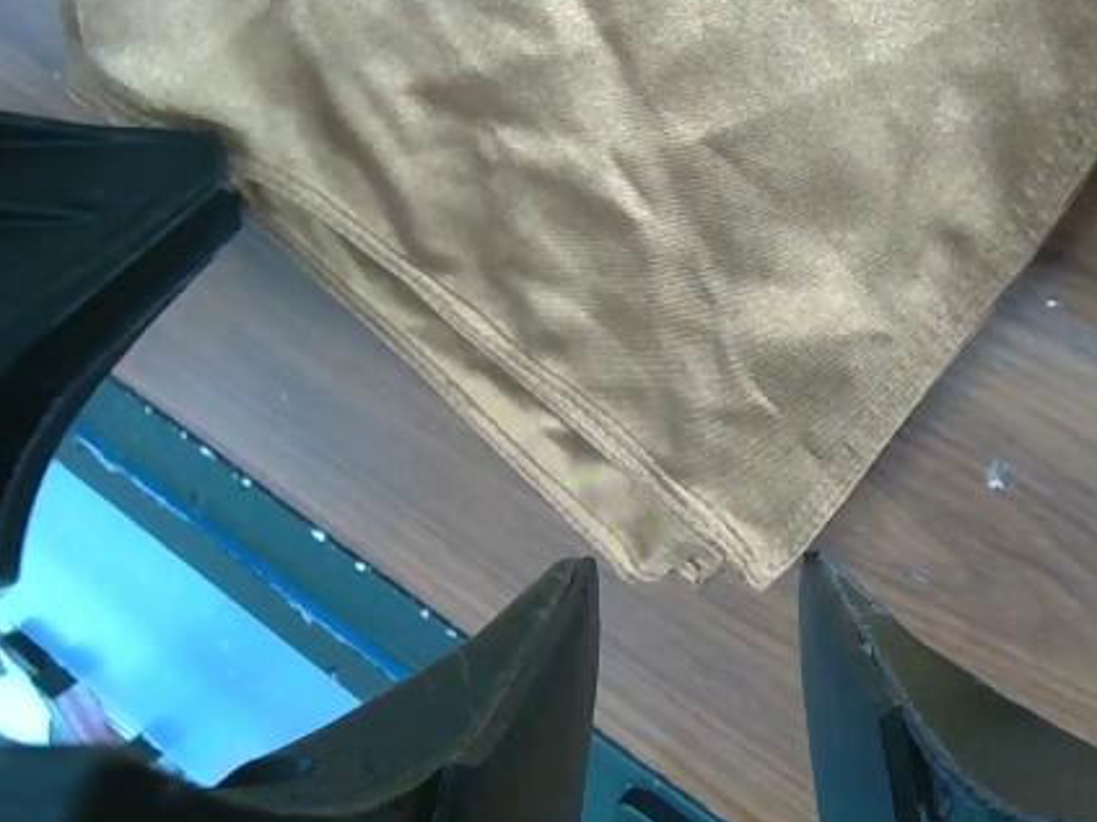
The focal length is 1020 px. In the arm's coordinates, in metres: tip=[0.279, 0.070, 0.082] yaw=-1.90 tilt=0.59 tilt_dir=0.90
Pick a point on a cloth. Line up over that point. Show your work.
Cloth: at (675, 125)
Going straight down, the gripper lands at: (897, 346)
Gap right in the image ≈ -0.050 m
Gap up in the image ≈ 0.033 m
Image right, in the arm's axes = (cos(yaw), sin(yaw)) = (cos(-1.90), sin(-1.90)) = (-0.323, -0.946)
Image up, in the arm's axes = (-sin(yaw), cos(yaw)) = (0.946, -0.323)
Move = gap right · image right + gap up · image up = -0.050 · (-0.323, -0.946) + 0.033 · (0.946, -0.323) = (0.047, 0.037) m
Target = tip + move = (0.279, 0.070) + (0.047, 0.037) = (0.326, 0.107) m
Distance to move = √(0.047² + 0.037²) = 0.060 m
Lined up to begin with (within 0.02 m)? 0.060 ≥ 0.02, so no
